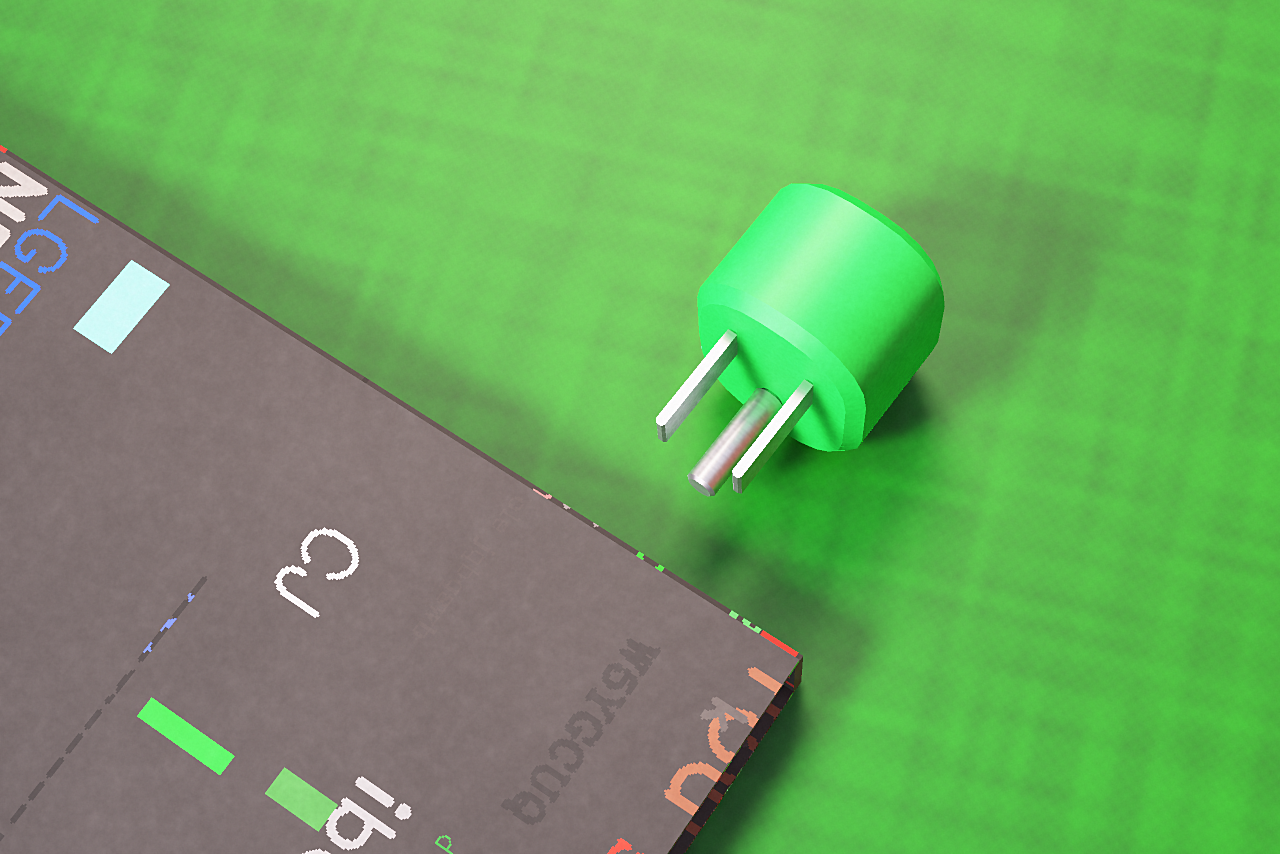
What margin of depth does the spot at (1239, 86) have over the charger seen at (808, 331)?
1: 8 inches
2: 2 inches
3: 4 inches
Answer: 2
How far back from the lens is the spot at (473, 557)?
1: 4 inches
2: 12 inches
3: 7 inches
Answer: 2
How much is the distance from the spot at (473, 557) to the charger seen at (808, 331)?
1: 2 inches
2: 1 inch
Answer: 1
What depth does the camera see the spot at (370, 609) at?
1: 22 inches
2: 11 inches
3: 42 inches
Answer: 2
Range to the spot at (133, 436)?
1: 6 inches
2: 12 inches
Answer: 2
The spot at (833, 595): less than 6.2 inches from camera?
1: No
2: Yes
Answer: 1
